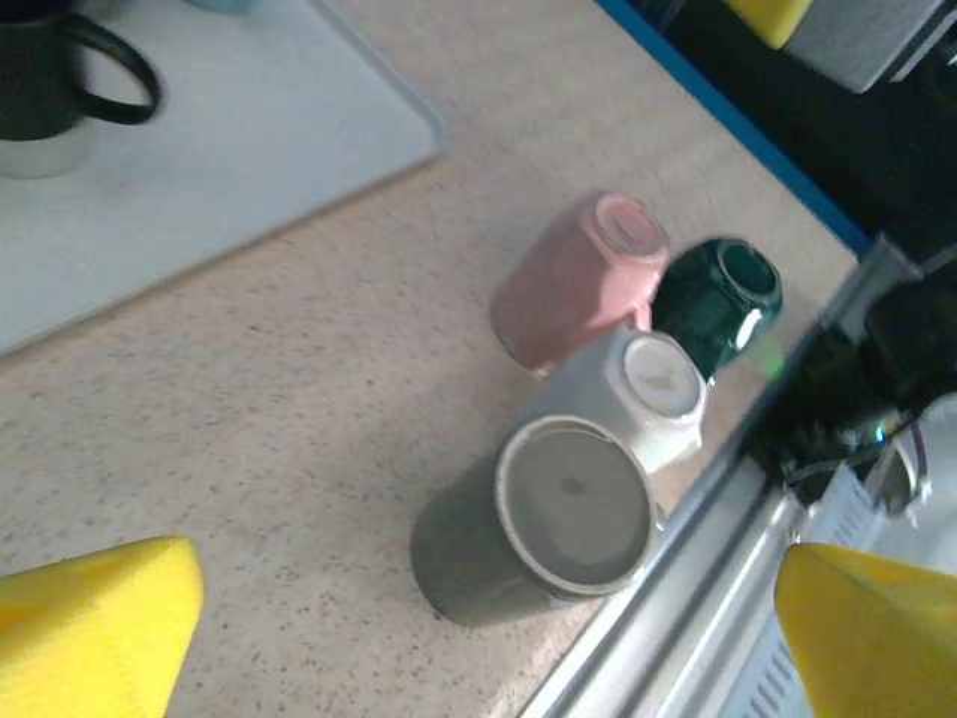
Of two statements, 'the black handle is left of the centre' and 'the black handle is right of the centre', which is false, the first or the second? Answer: The second.
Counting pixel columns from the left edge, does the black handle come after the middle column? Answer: No.
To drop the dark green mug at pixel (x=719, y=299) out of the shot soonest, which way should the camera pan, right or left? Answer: Left.
